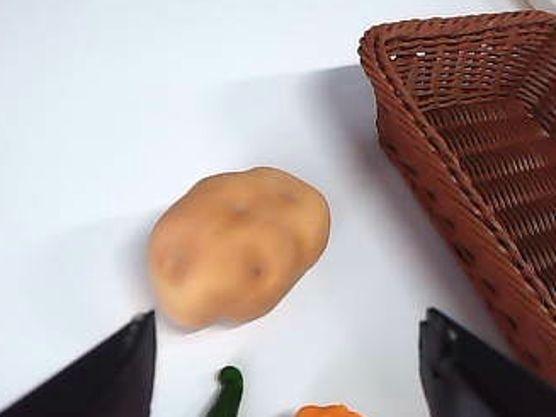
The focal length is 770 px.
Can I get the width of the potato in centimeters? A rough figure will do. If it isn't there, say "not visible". Looks like 6 centimetres.
